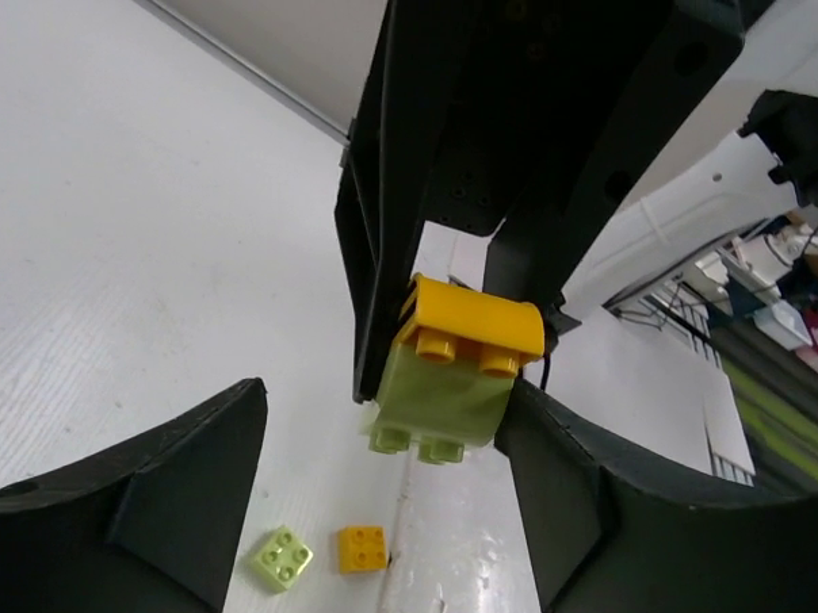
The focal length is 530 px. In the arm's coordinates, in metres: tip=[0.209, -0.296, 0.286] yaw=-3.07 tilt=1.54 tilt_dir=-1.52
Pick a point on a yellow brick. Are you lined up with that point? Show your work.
Yellow brick: at (474, 325)
Going straight down, the gripper lands at: (379, 389)
Gap right in the image ≈ 0.003 m
Gap up in the image ≈ -0.002 m
Image right, in the arm's axes = (cos(yaw), sin(yaw)) = (cos(-3.07), sin(-3.07)) = (-0.997, -0.072)
Image up, in the arm's axes = (-sin(yaw), cos(yaw)) = (0.072, -0.997)
Move = gap right · image right + gap up · image up = 0.003 · (-0.997, -0.072) + (-0.002) · (0.072, -0.997) = (-0.003, 0.002) m
Goal = tip + move = (0.209, -0.296) + (-0.003, 0.002) = (0.206, -0.294) m
Length of the move = √((-0.003)² + 0.002²) = 0.004 m
Lined up (within 0.02 m)? 0.004 < 0.02, so yes
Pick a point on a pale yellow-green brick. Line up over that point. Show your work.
Pale yellow-green brick: at (435, 399)
Going straight down, the gripper lands at: (379, 389)
Gap right in the image ≈ 0.007 m
Gap up in the image ≈ -0.010 m
Image right, in the arm's axes = (cos(yaw), sin(yaw)) = (cos(-3.07), sin(-3.07)) = (-0.997, -0.072)
Image up, in the arm's axes = (-sin(yaw), cos(yaw)) = (0.072, -0.997)
Move = gap right · image right + gap up · image up = 0.007 · (-0.997, -0.072) + (-0.010) · (0.072, -0.997) = (-0.008, 0.009) m
Goal = tip + move = (0.209, -0.296) + (-0.008, 0.009) = (0.201, -0.287) m
Length of the move = √((-0.008)² + 0.009²) = 0.012 m
Already lined up (within 0.02 m)? 0.012 < 0.02, so yes
